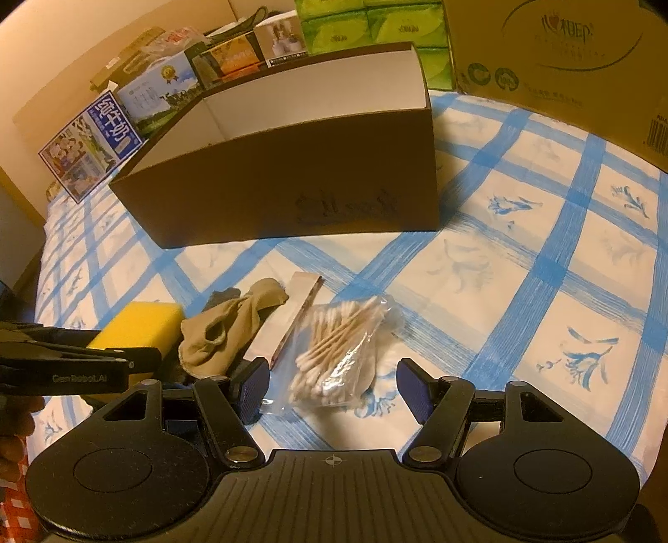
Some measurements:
Between the point at 407,33 and the point at 551,270, the greater distance from the camera belongs to the point at 407,33.
The real-world distance between the point at 551,270 and the point at 386,206 is approximately 15.0 centimetres.
Straight-line distance, the point at 137,167 to the point at 254,185: 19.3 centimetres.
The vector from the point at 475,406 to the point at 533,308 has a length of 15.9 centimetres.
Weighing the point at 254,185 against the point at 533,308 for camera distance, the nearer is the point at 533,308.
In this image, the depth of the point at 386,206 is roughly 25.7 centimetres.
